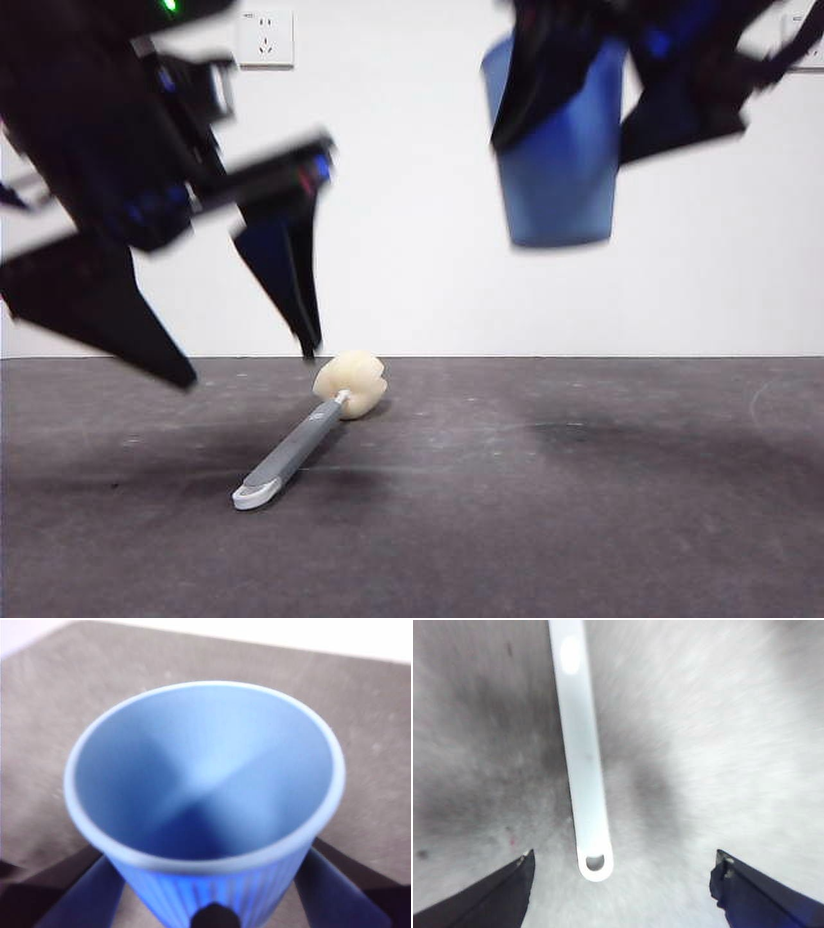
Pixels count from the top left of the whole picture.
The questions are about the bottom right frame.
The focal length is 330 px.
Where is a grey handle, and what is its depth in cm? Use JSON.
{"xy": [583, 751], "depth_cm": 18.5}
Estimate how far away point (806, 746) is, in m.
0.249
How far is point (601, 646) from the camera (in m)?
0.209
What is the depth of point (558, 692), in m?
0.189
